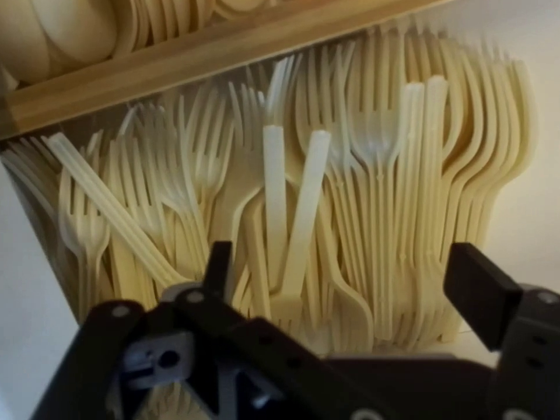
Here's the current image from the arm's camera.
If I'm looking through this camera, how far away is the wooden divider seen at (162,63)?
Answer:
6.3 inches.
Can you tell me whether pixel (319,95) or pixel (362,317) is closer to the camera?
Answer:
Pixel (319,95).
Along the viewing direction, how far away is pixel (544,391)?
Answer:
3.1 inches.
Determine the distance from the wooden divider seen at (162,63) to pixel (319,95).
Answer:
2.8 inches.
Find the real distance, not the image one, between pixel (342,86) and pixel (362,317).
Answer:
4.8 inches.
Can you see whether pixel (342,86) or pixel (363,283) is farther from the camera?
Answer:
Pixel (363,283).
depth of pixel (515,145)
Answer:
8.1 inches.
